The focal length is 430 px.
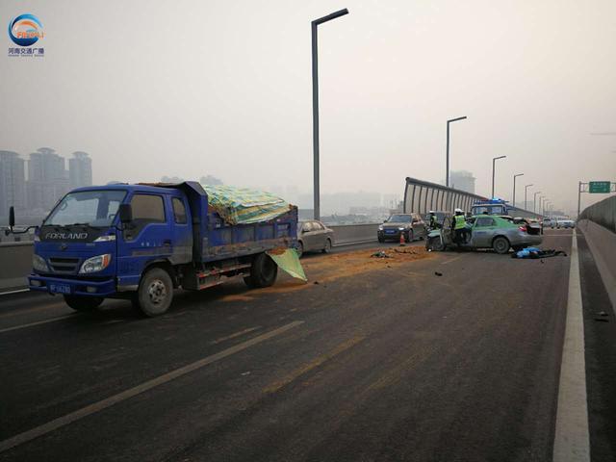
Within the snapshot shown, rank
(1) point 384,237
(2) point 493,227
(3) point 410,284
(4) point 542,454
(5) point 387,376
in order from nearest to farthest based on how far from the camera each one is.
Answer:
(4) point 542,454
(5) point 387,376
(3) point 410,284
(2) point 493,227
(1) point 384,237

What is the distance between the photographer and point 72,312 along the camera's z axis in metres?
7.61

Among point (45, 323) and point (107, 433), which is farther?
point (45, 323)

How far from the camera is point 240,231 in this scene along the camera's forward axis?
898 cm

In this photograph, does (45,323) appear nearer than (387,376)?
No

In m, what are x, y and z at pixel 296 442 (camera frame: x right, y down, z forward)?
(-0.08, 1.49, 3.05)

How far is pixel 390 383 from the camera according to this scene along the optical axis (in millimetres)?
4121

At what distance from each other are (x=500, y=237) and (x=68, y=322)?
1566cm

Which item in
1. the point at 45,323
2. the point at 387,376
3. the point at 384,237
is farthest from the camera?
the point at 384,237

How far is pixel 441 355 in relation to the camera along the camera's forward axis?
4918 millimetres

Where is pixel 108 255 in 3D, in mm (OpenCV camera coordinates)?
(-2963, 364, 6391)

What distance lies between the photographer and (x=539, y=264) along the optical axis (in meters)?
13.9

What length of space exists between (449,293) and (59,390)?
712 centimetres

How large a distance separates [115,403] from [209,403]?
827mm

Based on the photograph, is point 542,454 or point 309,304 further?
point 309,304

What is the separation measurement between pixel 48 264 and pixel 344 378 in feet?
16.9

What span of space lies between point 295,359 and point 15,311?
6018 millimetres

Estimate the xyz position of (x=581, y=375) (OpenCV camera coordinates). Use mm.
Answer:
(2752, 1456, 4328)

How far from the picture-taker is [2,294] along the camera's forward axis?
389 inches

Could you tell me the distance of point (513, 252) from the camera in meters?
17.1

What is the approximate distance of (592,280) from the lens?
10781 millimetres

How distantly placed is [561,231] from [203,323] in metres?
47.2

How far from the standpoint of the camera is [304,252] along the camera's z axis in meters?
18.6
